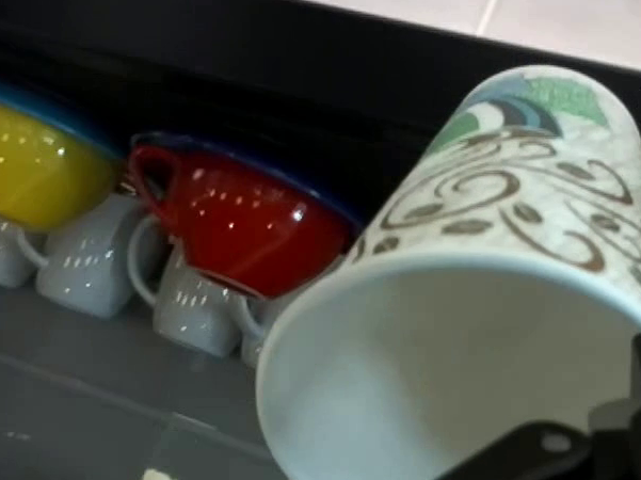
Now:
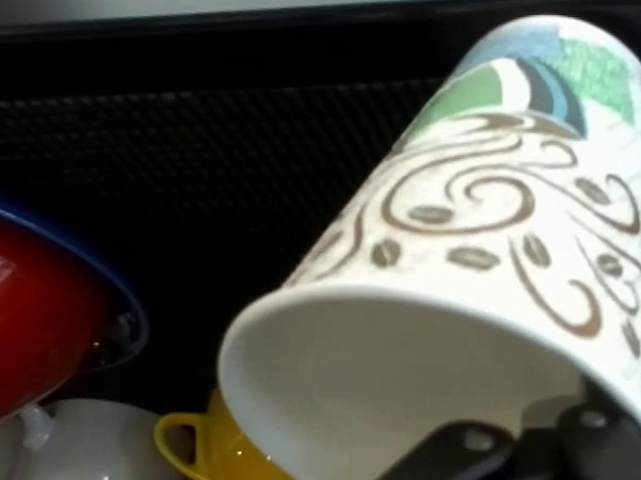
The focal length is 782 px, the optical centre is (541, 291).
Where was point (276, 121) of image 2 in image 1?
hidden
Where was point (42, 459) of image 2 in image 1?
hidden
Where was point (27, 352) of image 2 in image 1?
[296, 261]
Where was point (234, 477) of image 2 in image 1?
hidden
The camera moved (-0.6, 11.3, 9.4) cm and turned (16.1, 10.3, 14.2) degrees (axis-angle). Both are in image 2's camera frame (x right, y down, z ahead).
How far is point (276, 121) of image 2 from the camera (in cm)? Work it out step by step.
Match in image 1: hidden, so can't triangulate
Estimated depth ≈ 23.8 cm
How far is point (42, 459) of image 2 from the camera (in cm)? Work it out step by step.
Match in image 1: hidden, so can't triangulate
Estimated depth ≈ 41.2 cm
